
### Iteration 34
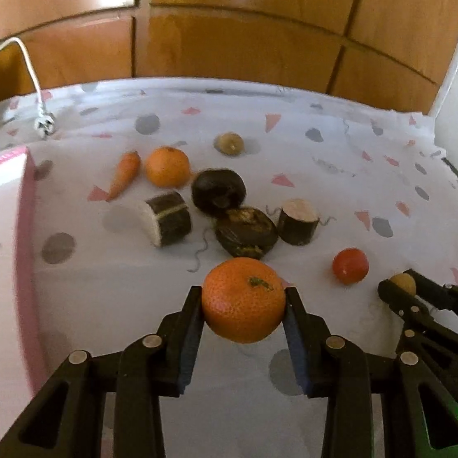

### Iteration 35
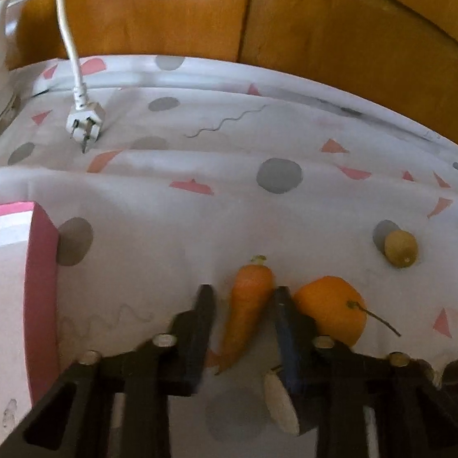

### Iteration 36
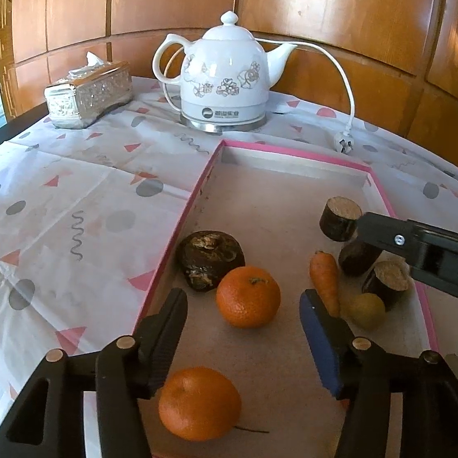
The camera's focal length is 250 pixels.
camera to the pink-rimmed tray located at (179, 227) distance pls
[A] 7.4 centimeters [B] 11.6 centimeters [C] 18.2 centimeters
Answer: [C] 18.2 centimeters
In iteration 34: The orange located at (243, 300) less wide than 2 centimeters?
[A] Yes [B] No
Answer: [B] No
